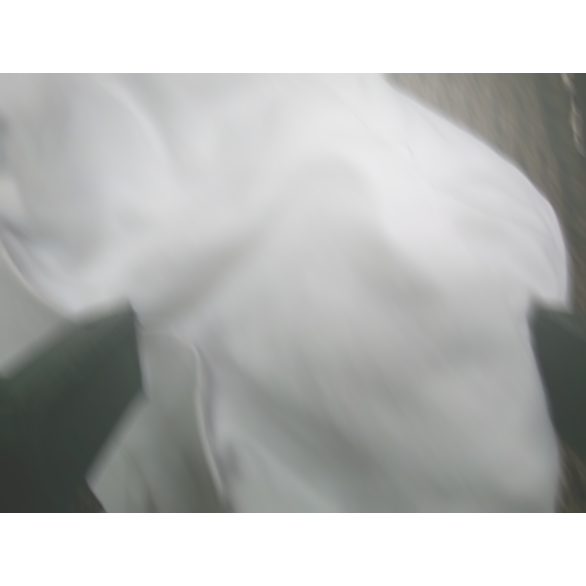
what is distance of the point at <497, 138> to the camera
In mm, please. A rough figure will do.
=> Approximately 161 mm.
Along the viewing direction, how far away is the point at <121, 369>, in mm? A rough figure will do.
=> Approximately 79 mm.
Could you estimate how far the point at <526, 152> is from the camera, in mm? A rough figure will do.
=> Approximately 160 mm.
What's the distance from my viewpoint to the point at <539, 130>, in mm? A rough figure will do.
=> Approximately 165 mm.
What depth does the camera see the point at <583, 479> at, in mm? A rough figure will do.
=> Approximately 141 mm.
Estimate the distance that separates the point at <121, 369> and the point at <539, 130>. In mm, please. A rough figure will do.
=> Approximately 182 mm.
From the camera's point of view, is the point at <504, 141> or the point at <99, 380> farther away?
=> The point at <504, 141>.
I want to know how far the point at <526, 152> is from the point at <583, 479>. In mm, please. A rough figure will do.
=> Approximately 125 mm.
